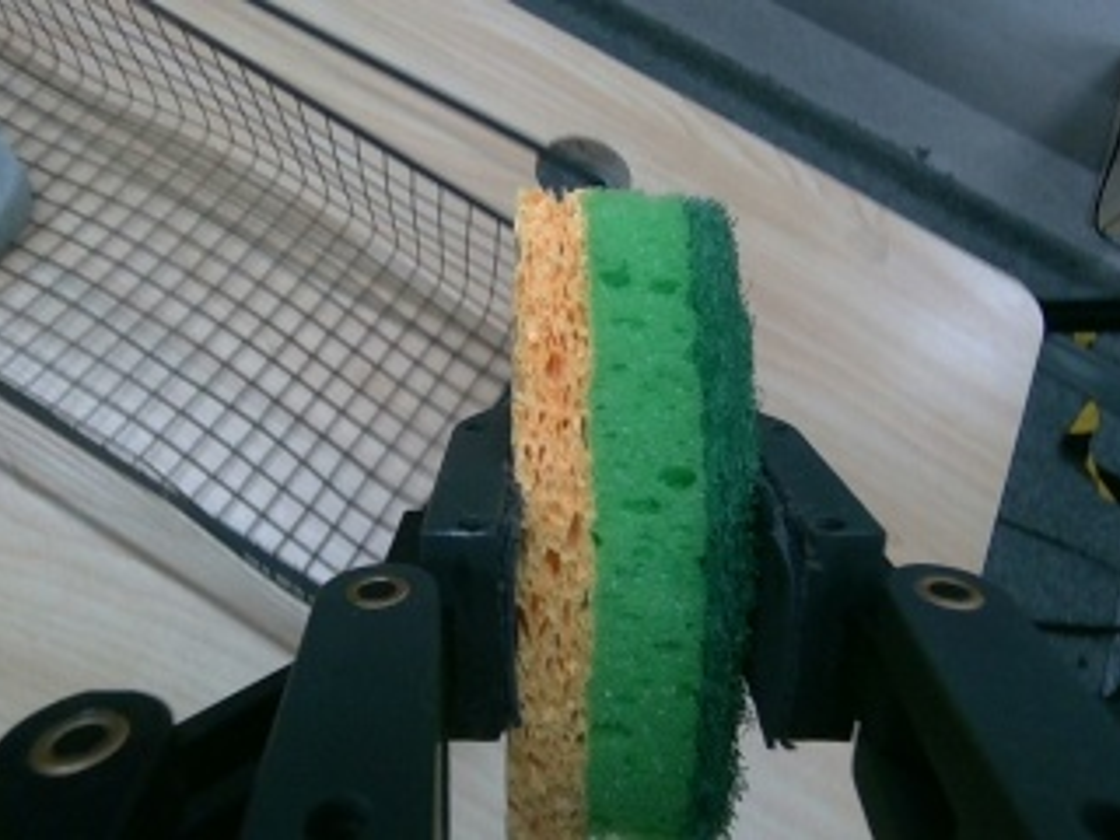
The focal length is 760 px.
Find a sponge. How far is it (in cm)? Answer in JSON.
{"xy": [631, 386], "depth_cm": 8.3}
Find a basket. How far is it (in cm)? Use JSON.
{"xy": [232, 316], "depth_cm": 31.8}
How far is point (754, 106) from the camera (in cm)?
121.1
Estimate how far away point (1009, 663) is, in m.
0.061
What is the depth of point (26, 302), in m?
0.305
